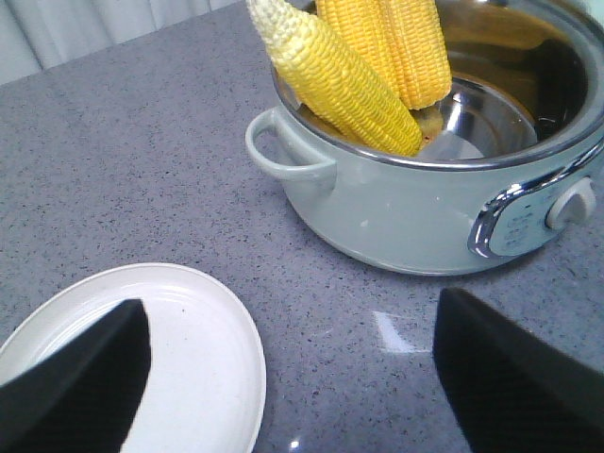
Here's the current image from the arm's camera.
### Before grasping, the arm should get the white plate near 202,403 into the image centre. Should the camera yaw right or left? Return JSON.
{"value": "left"}

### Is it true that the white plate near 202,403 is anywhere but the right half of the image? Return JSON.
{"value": "yes"}

